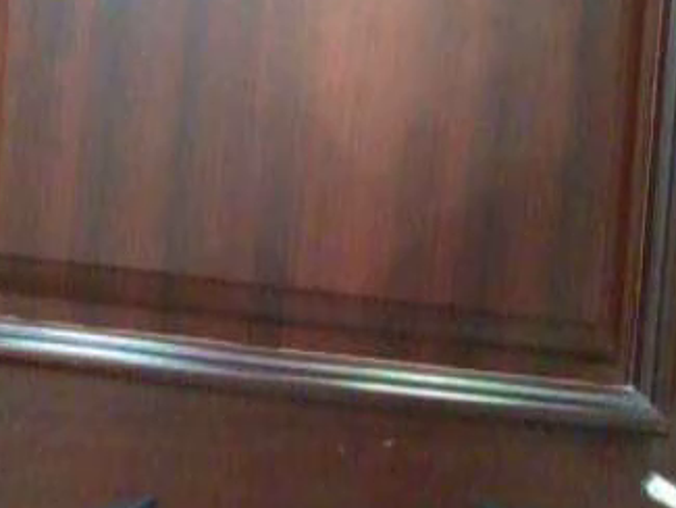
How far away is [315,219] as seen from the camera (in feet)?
1.30

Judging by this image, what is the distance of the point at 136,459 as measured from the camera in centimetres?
38.4

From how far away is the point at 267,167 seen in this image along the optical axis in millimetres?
395

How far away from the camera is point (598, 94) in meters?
0.41

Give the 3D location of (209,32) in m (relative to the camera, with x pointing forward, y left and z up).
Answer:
(0.394, 0.076, 0.097)

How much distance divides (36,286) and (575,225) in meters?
0.32

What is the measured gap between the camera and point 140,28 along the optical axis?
39.1cm

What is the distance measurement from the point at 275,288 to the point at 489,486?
0.15 meters

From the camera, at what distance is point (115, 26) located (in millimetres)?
390

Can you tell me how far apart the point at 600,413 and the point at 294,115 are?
0.722ft

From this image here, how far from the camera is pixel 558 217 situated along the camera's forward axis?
40.7cm

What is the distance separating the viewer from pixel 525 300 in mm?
404

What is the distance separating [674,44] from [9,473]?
431 millimetres

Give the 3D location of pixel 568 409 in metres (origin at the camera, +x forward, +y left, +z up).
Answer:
(0.403, -0.133, -0.068)

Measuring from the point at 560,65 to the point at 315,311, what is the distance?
178 mm

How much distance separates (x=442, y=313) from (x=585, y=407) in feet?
0.30

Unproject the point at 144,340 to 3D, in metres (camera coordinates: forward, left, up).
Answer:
(0.387, 0.113, -0.038)

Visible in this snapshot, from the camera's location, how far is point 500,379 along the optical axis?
402 millimetres
